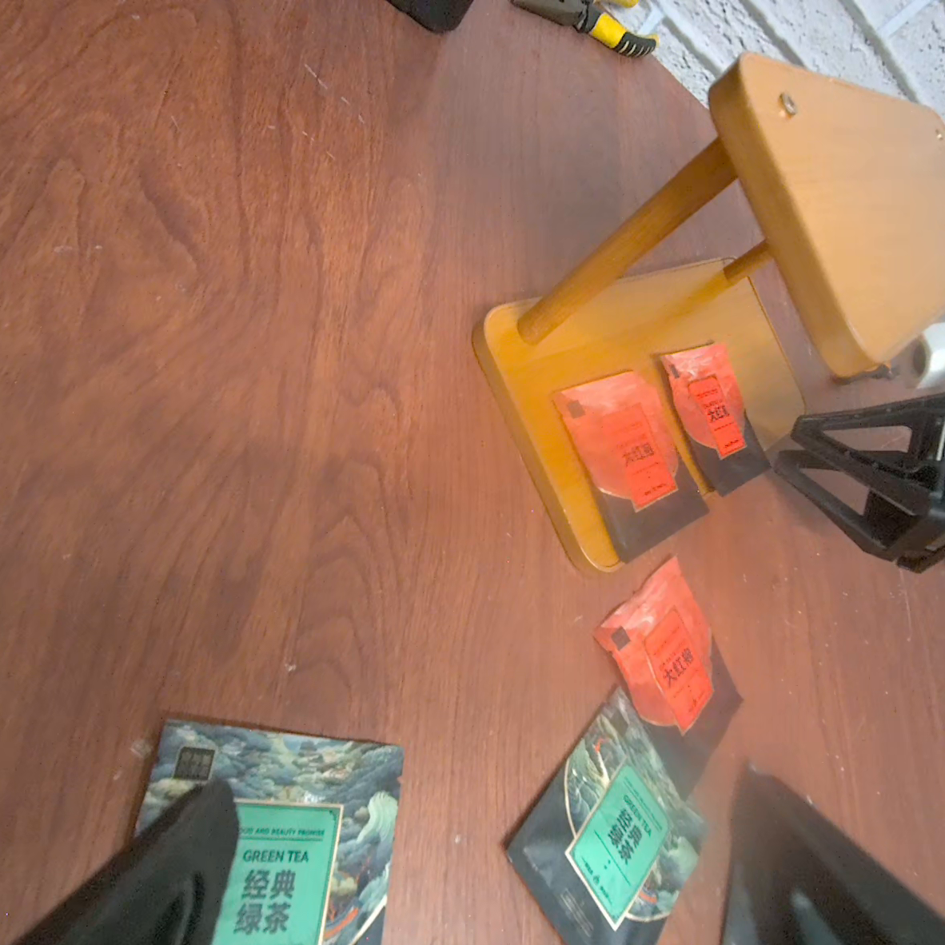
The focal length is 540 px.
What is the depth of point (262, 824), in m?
0.17
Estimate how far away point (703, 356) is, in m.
0.36
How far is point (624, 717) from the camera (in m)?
0.26
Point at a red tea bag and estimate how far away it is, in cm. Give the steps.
Pixel: (615, 411)
Edge pixels: (599, 380), (665, 537)
Apparent size = √((665 - 599)² + (537 - 380)²) = 170 px
Real size ≈ 8.8 cm
Distance = focal length · real size / apparent size = 540 · 8.8 / 170 = 28.0 cm
